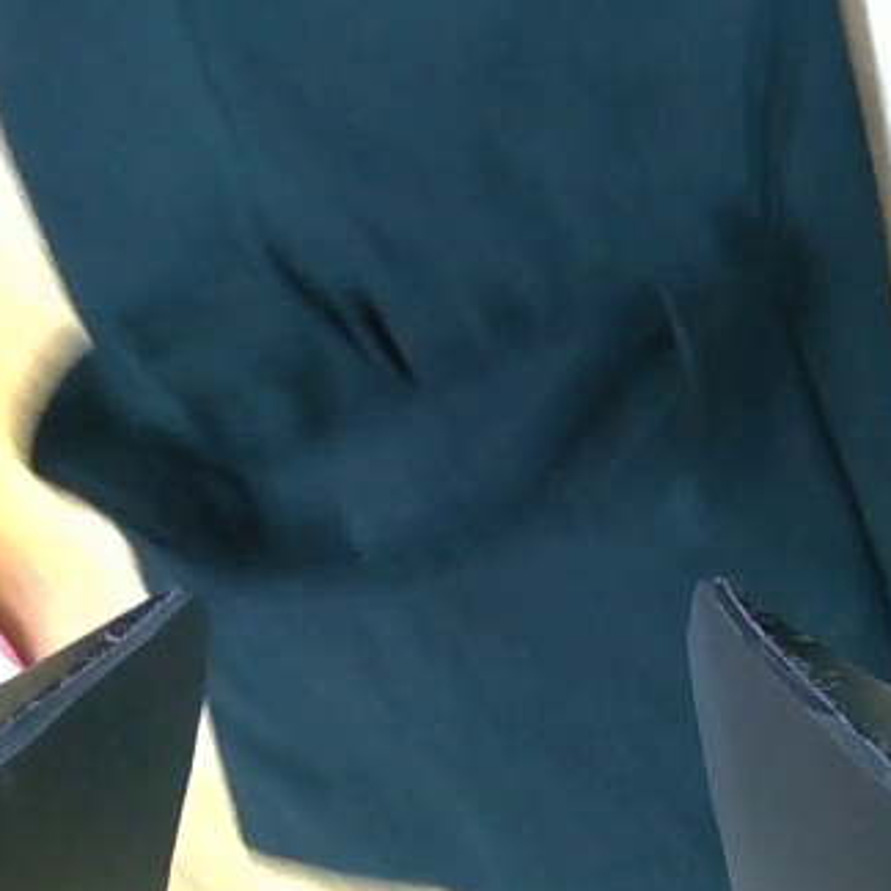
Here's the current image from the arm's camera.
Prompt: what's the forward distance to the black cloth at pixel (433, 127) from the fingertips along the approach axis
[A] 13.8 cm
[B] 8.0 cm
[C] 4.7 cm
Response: A

